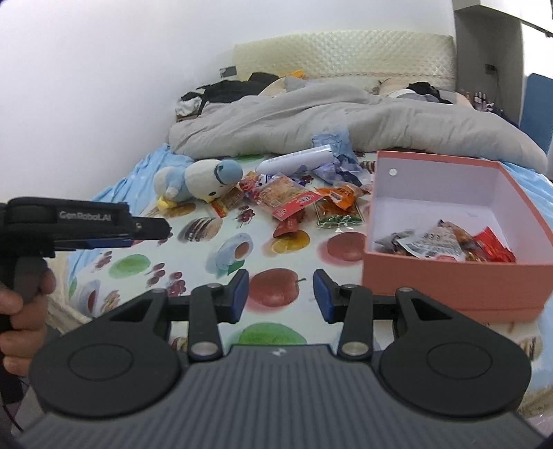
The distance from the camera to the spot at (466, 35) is 122.8 cm.
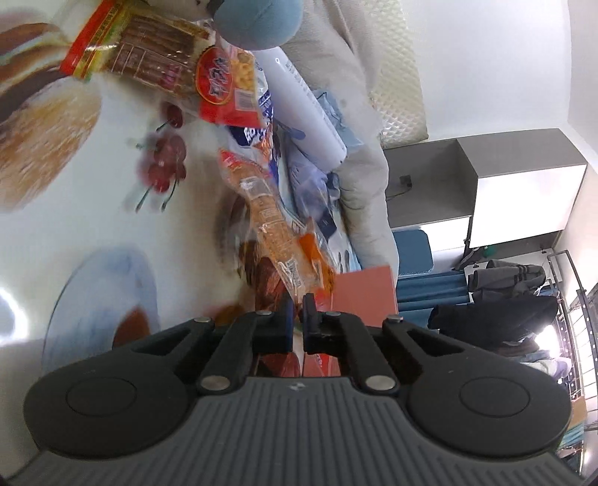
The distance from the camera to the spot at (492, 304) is 122.9 cm.
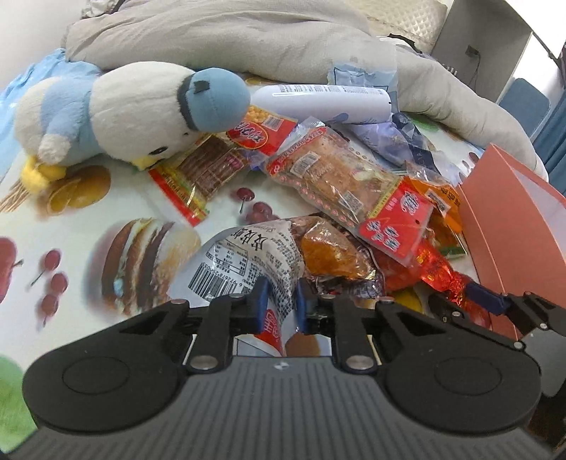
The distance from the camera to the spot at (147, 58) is 39.2 cm.
